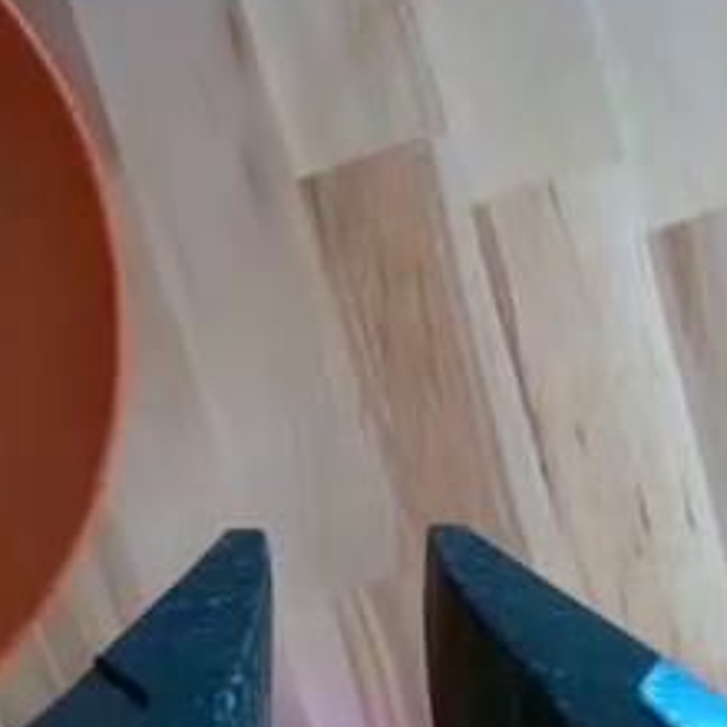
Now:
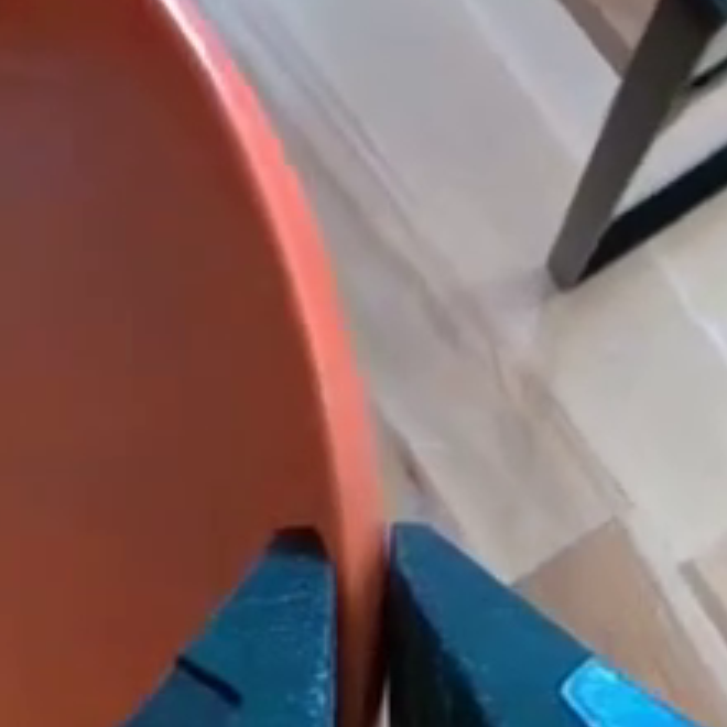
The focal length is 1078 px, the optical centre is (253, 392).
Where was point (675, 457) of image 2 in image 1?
[505, 95]
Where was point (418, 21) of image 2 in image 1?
out of view
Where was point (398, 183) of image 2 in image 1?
out of view
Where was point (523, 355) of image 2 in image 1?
out of view
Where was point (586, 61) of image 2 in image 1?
out of view
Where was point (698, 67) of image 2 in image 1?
out of view
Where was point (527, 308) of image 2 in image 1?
out of view
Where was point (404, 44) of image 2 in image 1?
out of view
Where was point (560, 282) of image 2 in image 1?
out of view
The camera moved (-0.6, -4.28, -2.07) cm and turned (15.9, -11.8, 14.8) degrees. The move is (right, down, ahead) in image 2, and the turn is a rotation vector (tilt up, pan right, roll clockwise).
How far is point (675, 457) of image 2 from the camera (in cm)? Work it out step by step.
Match in image 1: (505, 95)
Lens distortion: small
Without the rotation = (505, 95) rotated by (-15.9, 11.8, -14.8) degrees = (686, 306)
Shift in y = 306 − 457 = -151 px
Pixels from centre = 306 − 392 = -86 px
Depth = (focal length × move down − pixels from centre × move ahead) / shift = (1078 × (-4.28) − (-86) × (-2.07)) / (-151) = (-4613.84 − 178.02) / (-151) = -4791.86 / (-151) = 31.7 cm
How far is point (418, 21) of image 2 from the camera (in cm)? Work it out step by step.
Match in image 1: out of view, so can't triangulate
Depth by eye ≈ 33.7 cm
